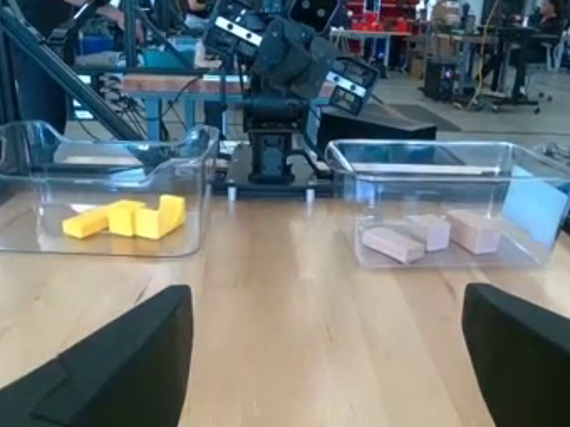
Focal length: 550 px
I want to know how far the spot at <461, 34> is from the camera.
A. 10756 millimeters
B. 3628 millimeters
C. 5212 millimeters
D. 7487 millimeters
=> C
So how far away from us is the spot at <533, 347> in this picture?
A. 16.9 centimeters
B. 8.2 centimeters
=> B
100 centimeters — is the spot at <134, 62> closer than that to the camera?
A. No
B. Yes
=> A
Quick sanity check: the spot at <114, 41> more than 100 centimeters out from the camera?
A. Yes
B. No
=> A
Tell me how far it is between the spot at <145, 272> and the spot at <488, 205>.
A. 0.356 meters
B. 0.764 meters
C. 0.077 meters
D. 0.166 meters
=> A
